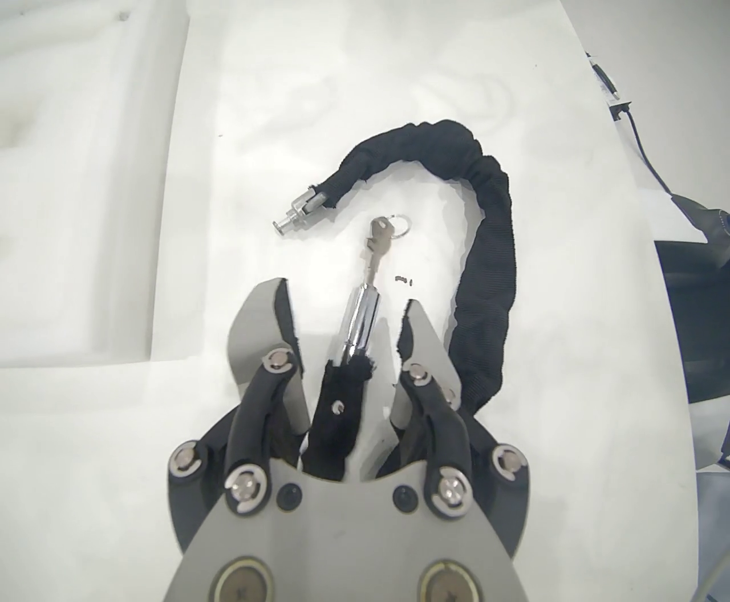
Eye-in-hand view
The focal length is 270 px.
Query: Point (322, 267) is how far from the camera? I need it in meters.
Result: Looks like 0.178m.
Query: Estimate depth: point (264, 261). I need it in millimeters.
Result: 176mm from the camera.
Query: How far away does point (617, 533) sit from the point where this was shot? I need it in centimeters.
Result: Approximately 15.3cm.
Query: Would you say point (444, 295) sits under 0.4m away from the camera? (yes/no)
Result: yes
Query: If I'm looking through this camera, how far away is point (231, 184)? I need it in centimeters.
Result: About 18.6cm from the camera.
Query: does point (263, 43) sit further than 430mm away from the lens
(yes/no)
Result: no
